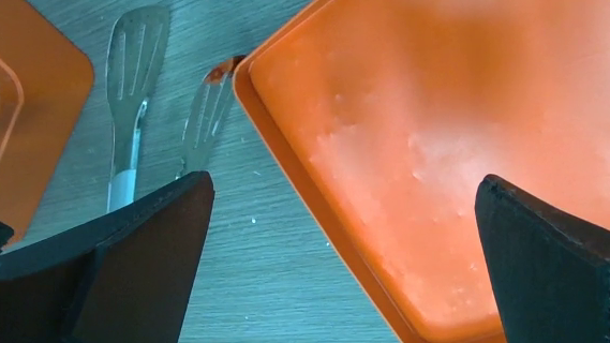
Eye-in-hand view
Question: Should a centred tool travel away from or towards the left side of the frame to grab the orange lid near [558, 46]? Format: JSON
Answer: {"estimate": "away from"}

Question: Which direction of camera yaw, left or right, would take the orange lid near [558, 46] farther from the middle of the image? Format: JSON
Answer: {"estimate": "left"}

